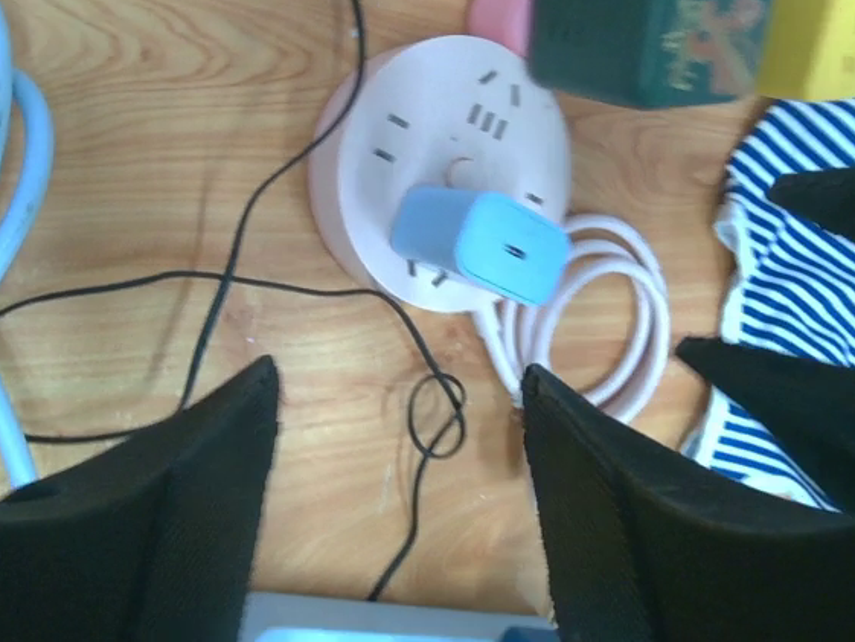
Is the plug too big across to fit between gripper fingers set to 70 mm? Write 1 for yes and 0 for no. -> 0
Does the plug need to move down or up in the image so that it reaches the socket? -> Up.
